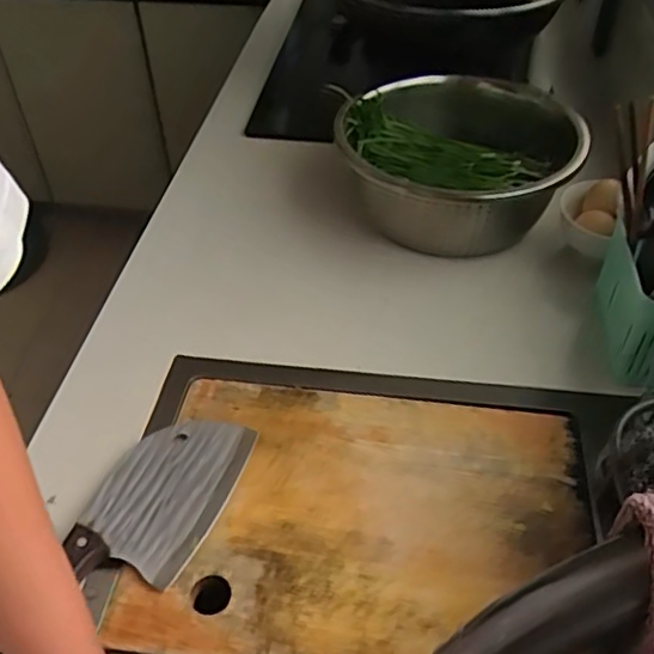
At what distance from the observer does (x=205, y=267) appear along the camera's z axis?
1.181m

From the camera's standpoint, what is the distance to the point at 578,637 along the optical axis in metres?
0.182

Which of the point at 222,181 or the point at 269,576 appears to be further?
the point at 222,181

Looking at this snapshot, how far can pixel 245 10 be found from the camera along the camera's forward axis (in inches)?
63.15

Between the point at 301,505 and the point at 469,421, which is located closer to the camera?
the point at 301,505

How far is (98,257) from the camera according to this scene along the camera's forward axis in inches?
74.03

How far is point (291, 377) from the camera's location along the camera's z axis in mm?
654

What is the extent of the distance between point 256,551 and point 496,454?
0.216 metres

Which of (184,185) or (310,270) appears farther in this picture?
(184,185)

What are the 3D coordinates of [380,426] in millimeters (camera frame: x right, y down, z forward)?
(48, 88, 598)

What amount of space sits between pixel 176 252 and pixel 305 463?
72.2cm

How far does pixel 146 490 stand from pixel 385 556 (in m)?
0.197

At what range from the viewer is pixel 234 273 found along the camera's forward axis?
1.145 metres

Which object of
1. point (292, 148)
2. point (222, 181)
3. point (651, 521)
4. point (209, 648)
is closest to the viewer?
point (651, 521)

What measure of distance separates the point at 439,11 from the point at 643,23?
12.58 inches

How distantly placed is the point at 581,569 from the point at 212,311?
103.8 centimetres

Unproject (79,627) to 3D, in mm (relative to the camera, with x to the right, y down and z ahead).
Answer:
(-136, 165, 374)

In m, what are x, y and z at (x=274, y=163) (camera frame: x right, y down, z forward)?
(-0.076, -0.237, 0.996)

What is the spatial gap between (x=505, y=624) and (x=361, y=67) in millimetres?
1061

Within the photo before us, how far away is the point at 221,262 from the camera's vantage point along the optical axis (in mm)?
1157

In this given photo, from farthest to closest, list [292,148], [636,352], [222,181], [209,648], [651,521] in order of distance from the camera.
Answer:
[222,181] → [292,148] → [636,352] → [209,648] → [651,521]

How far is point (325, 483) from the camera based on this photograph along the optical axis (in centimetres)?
56.0

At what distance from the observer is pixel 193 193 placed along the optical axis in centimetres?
114.5
